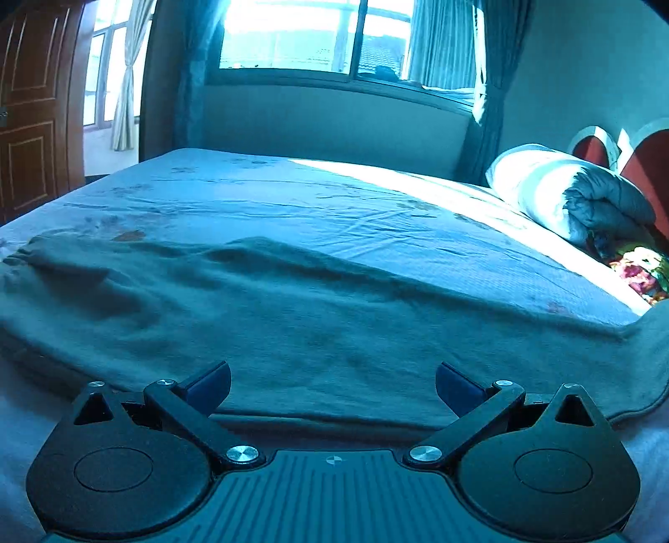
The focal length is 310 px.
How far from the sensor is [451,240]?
0.52 meters

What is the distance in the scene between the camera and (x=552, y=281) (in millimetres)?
433

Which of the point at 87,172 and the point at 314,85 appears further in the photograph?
the point at 87,172

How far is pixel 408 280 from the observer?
1.056 ft

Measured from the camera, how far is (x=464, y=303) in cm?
31.0

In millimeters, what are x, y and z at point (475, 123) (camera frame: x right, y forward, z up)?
(831, 1526, 989)

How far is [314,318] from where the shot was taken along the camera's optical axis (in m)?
0.26

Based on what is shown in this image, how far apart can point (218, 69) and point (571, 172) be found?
70.87 inches

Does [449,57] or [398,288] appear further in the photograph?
[449,57]

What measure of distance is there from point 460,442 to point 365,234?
1.412 feet

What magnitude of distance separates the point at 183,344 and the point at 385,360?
0.491ft

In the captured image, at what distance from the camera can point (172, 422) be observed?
0.07 metres

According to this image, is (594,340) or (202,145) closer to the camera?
(594,340)

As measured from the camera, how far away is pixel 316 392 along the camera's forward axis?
7.53 inches

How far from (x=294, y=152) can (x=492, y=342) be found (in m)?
1.61

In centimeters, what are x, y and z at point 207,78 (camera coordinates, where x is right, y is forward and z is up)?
(-72.9, 137.5, 121.3)

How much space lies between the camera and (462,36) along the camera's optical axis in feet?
6.32

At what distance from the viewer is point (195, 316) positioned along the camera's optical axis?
232 mm

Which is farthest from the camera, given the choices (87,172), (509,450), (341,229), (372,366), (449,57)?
(87,172)

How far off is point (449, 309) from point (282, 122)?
160.5 centimetres

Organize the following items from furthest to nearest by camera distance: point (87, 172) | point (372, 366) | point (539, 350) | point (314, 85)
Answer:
point (87, 172) > point (314, 85) > point (539, 350) > point (372, 366)

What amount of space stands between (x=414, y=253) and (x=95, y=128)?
4199 mm

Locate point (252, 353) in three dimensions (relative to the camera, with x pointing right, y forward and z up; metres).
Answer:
(-0.058, 0.213, -0.044)
